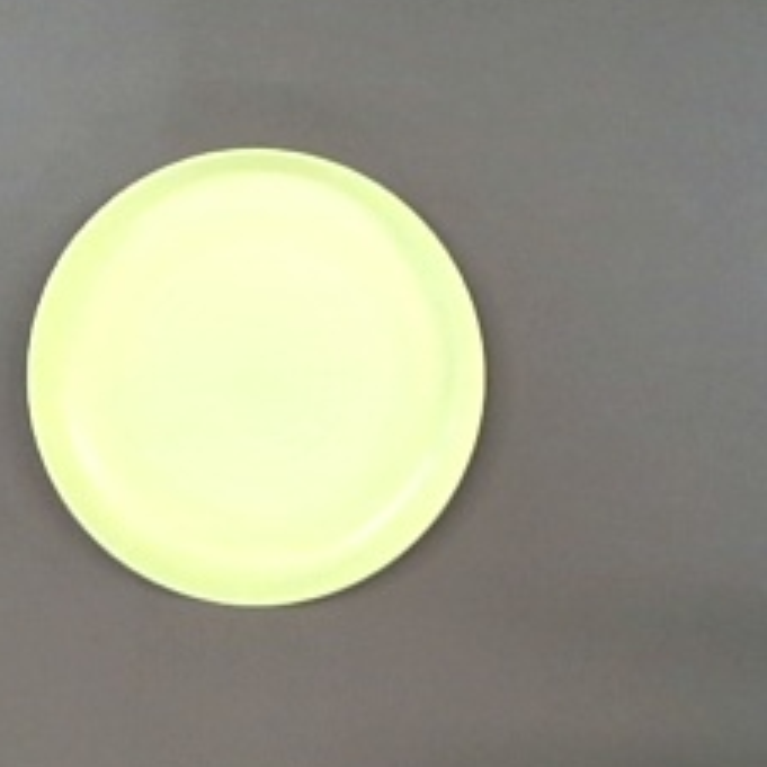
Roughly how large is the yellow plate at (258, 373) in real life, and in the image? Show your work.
Real size ~ 18.6 cm
Edge pixels: (255, 150), (255, 603)
Apparent size = 603 - 150 = 453 px
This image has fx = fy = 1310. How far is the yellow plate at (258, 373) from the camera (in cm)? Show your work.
Distance = focal length * real size / apparent size = 1310 * 18.6 / 453 = 53.8 cm
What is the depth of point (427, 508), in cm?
54.2
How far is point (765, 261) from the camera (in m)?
0.530
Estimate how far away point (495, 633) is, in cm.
56.1
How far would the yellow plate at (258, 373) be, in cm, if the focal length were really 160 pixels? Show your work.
Distance = focal length * real size / apparent size = 160 * 18.6 / 453 = 6.6 cm
